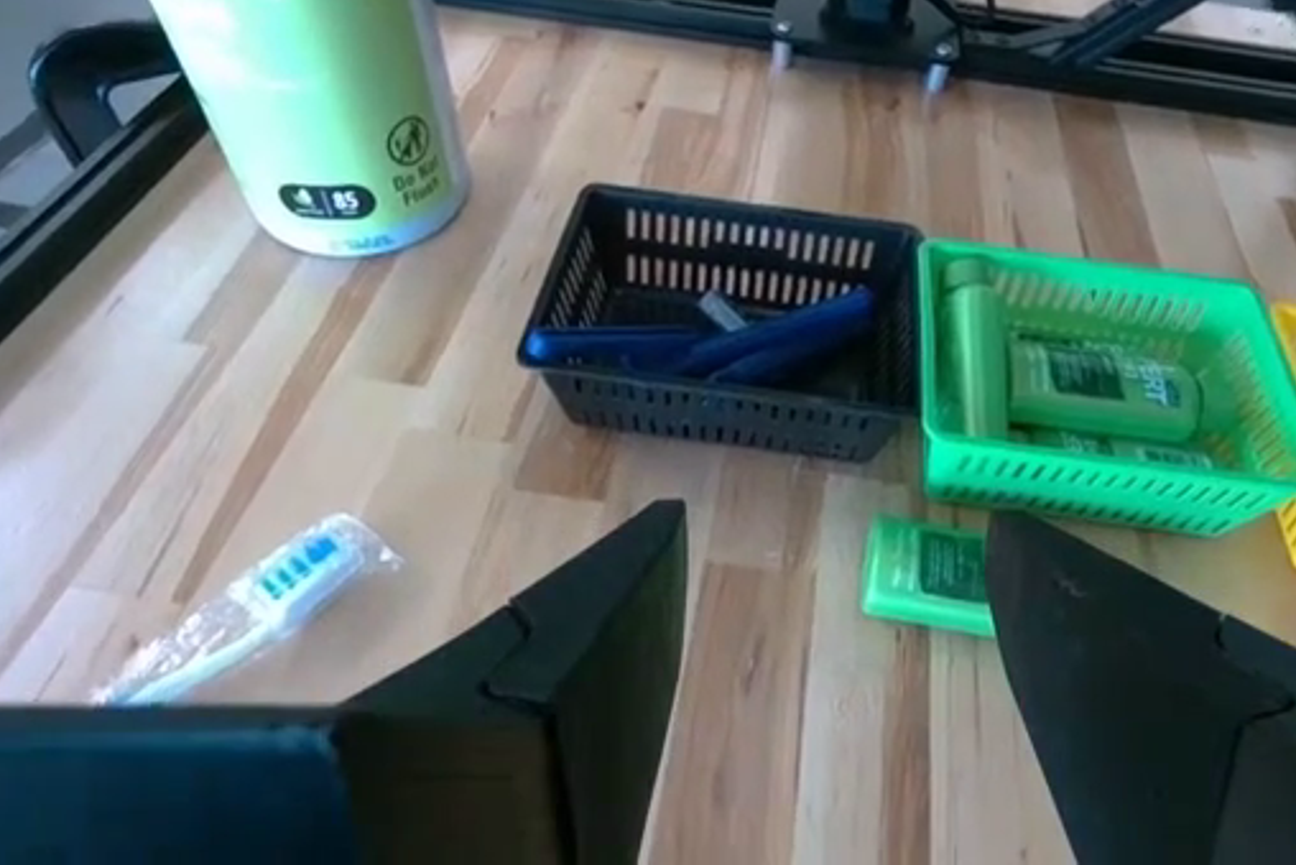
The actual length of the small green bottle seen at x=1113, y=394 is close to 7.8 cm.
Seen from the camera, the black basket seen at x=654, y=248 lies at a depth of 39.7 cm.
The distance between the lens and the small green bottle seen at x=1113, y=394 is 33.9 cm.
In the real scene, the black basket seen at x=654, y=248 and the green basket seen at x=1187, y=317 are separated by 25.2 cm, point to point.
